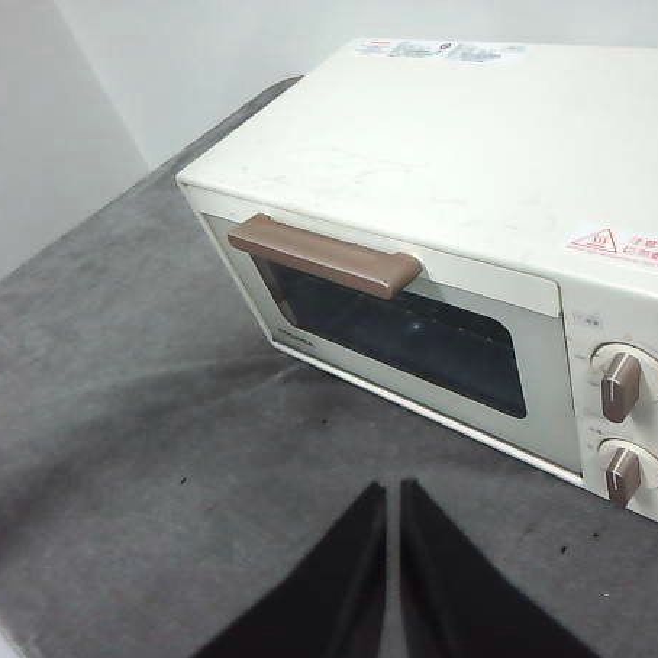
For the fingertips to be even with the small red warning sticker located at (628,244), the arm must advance 17.6 centimetres.
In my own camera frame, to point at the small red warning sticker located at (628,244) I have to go up.
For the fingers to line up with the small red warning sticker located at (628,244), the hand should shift 10.3 centimetres to the right.
